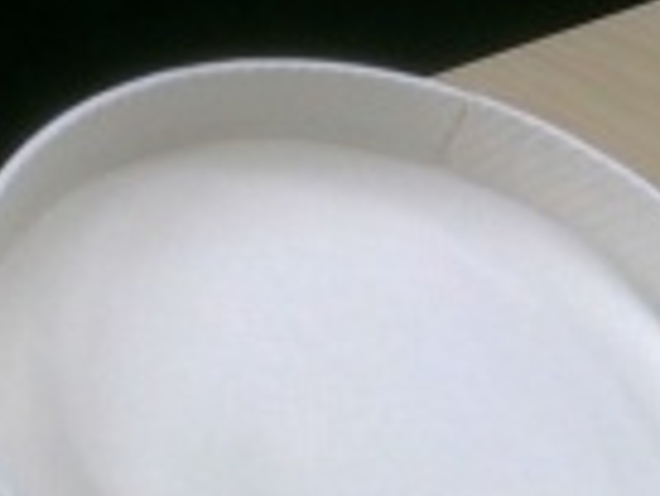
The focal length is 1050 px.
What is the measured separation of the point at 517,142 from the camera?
0.300 feet

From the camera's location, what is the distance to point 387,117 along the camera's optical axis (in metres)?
0.091

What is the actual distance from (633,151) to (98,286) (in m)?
0.394

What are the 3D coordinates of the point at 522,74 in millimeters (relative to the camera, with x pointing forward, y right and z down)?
(501, 84, -77)

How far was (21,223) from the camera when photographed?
72mm

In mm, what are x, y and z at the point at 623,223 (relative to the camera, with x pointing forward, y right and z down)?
(89, 23, -2)

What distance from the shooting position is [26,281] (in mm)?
71

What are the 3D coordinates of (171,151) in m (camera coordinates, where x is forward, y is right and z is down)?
(0.084, -0.013, -0.008)

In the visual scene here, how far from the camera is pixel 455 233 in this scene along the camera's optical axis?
0.089 meters

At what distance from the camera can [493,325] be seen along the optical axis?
84 mm

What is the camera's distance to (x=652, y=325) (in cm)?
8.8

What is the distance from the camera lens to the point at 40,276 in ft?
0.234

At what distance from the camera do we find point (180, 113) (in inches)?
3.33
